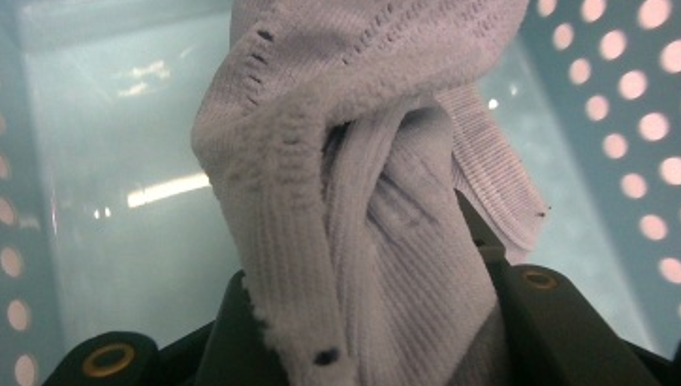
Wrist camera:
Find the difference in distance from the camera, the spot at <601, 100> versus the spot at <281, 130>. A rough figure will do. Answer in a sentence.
The gap is 7 cm.
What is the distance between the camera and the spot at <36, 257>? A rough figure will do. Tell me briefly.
Maybe 13 cm.
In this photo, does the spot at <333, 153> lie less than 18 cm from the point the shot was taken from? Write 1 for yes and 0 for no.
1
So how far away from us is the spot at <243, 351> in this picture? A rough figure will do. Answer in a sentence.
It's roughly 6 cm from the lens.
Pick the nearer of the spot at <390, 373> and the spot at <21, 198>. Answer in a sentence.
The spot at <390, 373> is the nearer one.
